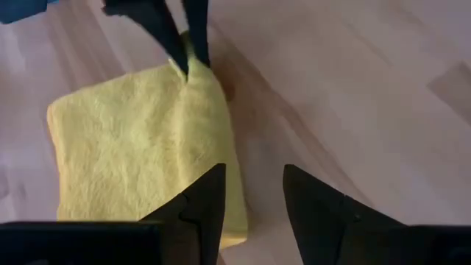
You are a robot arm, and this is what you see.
Question: how much to nudge the hand left or right for the yellow towel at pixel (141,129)
[centimeters] Return JSON. Positive means right.
Answer: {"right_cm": -8.1}

Question: Tell me whether the jaws would still fall short of the yellow towel once pushed 10 centimetres along their axis. Return JSON.
Answer: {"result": false}

